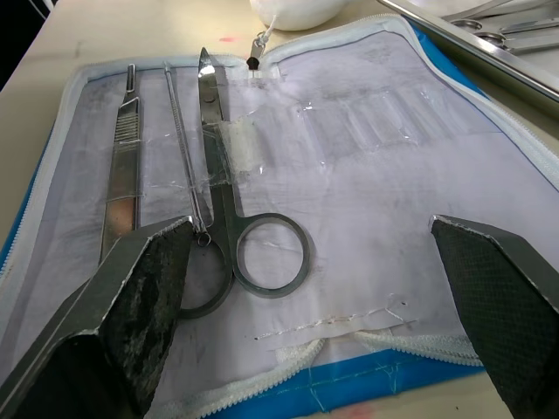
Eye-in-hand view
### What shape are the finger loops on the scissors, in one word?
Round

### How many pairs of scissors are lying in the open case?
There is one pair of scissors in the case.

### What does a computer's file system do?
Organizes stored files

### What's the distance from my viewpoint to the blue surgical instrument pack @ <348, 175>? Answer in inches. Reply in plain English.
From the look of it, the blue surgical instrument pack @ <348, 175> is 4.6 inches from the camera.

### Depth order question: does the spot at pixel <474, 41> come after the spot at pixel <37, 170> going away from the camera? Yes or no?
Yes.

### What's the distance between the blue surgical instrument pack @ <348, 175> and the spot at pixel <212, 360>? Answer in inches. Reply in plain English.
distance from the blue surgical instrument pack @ <348, 175> to the spot at pixel <212, 360> is roughly 2.8 inches

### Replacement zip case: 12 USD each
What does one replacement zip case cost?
12 USD

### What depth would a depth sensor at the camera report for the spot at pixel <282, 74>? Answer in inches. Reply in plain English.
From the lens, the spot at pixel <282, 74> is about 6.4 inches away.

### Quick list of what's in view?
Scissors, scalpel handle, thin metal probe, zip case, metal tray, gripper jaws

